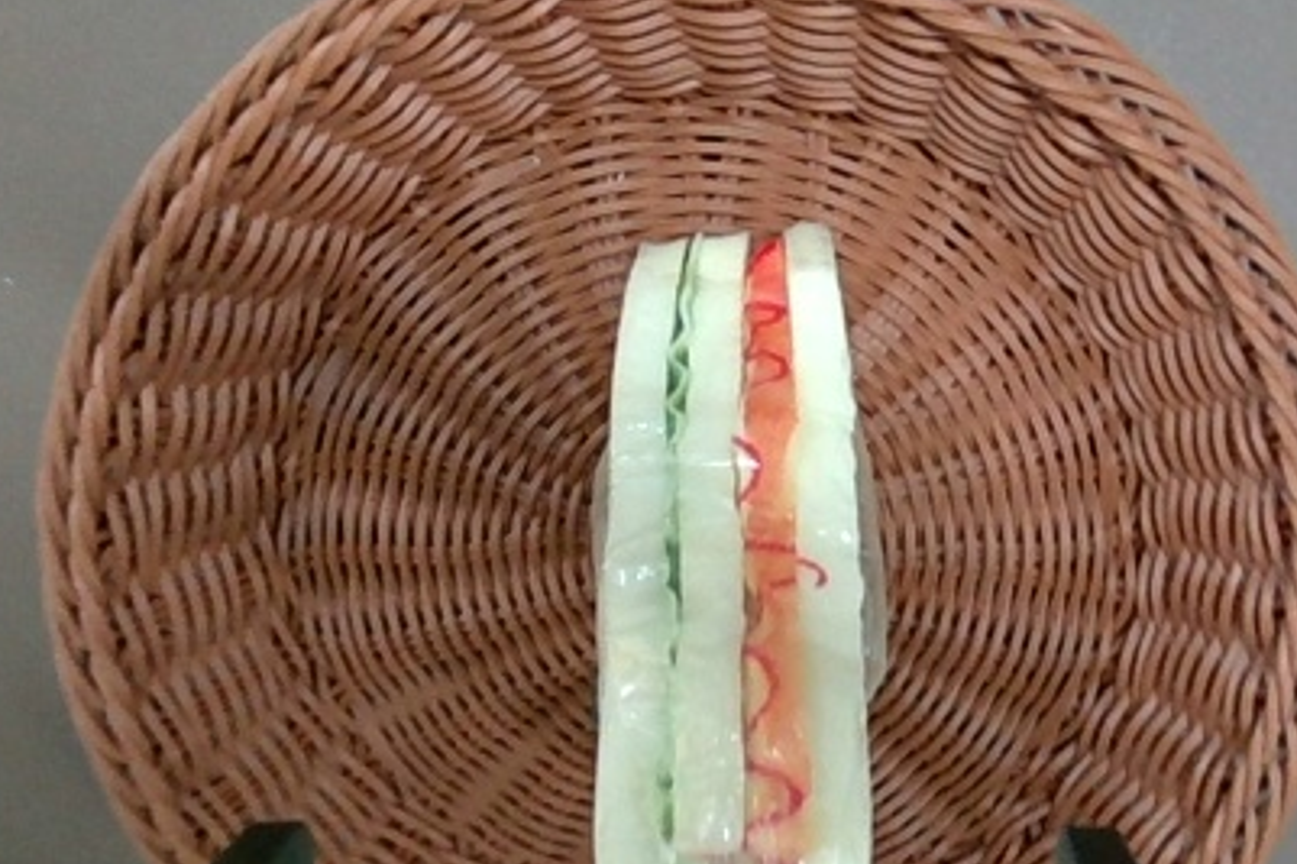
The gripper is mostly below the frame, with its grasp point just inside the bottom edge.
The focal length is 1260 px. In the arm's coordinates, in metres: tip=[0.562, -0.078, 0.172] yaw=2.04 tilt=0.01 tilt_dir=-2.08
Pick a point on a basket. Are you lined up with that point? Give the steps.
Basket: at (331, 419)
Where the gripper would land: (721, 681)
Error right in the picture ≈ -0.103 m
Error up in the picture ≈ 0.035 m
Picture right, in the arm's axes = (cos(yaw), sin(yaw)) = (cos(2.04), sin(2.04)) = (-0.452, 0.892)
Picture up, in the arm's axes = (-sin(yaw), cos(yaw)) = (-0.892, -0.452)
Move = error right × picture right + error up × picture up = -0.103 × (-0.452, 0.892) + 0.035 × (-0.892, -0.452) = (0.015, -0.108) m
Target = tip + move = (0.562, -0.078) + (0.015, -0.108) = (0.577, -0.186) m
Distance to move = √(0.015² + (-0.108)²) = 0.109 m
Lined up (within 0.02 m)? 0.109 ≥ 0.02, so no
